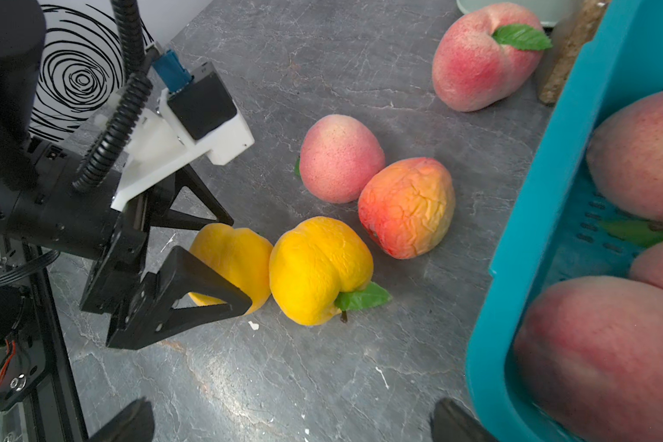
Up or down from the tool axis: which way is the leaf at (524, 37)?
Up.
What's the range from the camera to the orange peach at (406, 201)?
Approx. 0.200 meters.
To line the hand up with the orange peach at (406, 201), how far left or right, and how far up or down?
Right 0.077 meters and up 0.007 meters.
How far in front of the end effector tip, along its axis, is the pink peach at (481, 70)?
Approx. 0.191 meters.
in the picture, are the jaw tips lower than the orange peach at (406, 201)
Yes.
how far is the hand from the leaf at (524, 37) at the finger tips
Approx. 0.278 meters.
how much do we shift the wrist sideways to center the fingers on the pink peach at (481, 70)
Right 0.147 meters.
